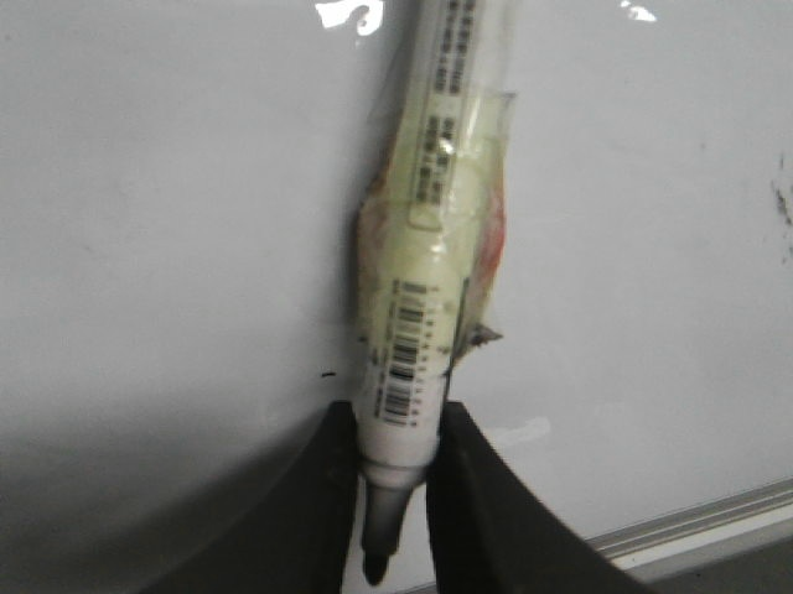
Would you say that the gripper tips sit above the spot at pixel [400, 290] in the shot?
no
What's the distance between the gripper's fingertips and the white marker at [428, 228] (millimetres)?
45 millimetres
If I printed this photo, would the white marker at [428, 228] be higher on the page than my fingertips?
yes
